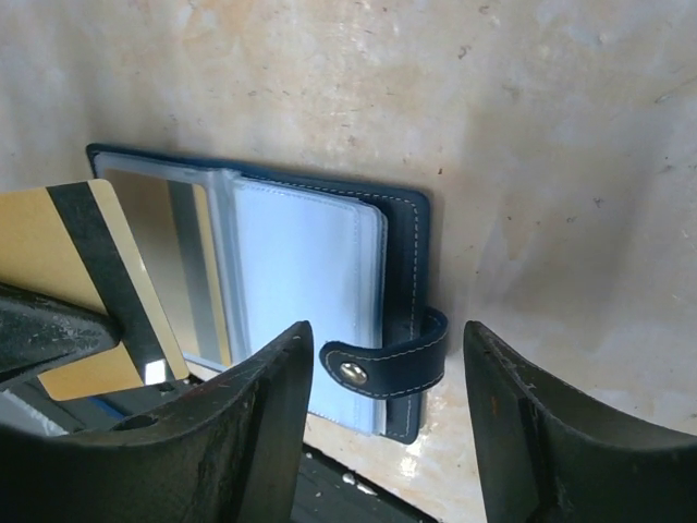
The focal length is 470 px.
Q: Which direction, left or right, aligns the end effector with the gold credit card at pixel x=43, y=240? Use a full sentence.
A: For alignment with the gold credit card at pixel x=43, y=240, the direction of travel is left.
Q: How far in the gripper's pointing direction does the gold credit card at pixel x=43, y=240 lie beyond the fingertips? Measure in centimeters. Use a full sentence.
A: Ignoring sideways offset, the gold credit card at pixel x=43, y=240 is ahead of the fingertips along the tool axis by 2.8 centimetres.
